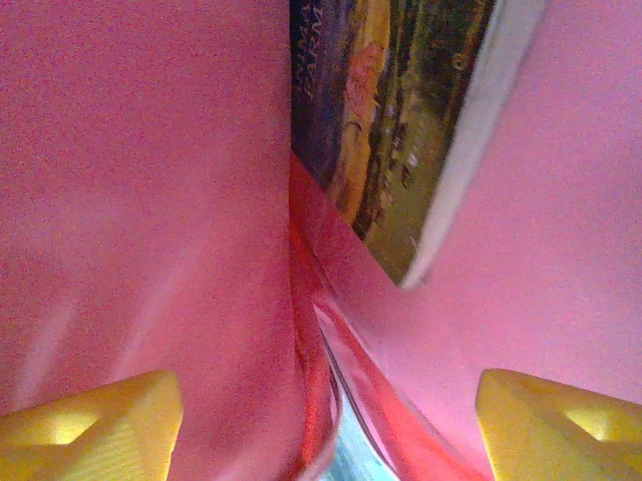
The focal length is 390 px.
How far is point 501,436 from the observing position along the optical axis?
82 mm

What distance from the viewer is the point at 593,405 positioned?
71 mm

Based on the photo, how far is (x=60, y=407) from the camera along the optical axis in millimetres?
73

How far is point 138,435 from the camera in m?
0.075

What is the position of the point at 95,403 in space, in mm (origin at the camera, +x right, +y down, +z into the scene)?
(-43, 30, 74)

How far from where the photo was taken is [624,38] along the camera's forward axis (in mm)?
93

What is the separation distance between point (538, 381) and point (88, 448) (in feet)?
0.274

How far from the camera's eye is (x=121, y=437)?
6.9 cm

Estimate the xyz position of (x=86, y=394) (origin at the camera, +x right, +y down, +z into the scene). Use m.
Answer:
(-0.047, 0.030, 0.078)

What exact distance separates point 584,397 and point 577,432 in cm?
1.3

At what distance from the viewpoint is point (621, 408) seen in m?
0.069

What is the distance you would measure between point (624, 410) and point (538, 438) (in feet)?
0.054

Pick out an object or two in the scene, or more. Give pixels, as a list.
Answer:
- paperback (401, 130)

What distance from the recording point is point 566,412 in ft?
0.228
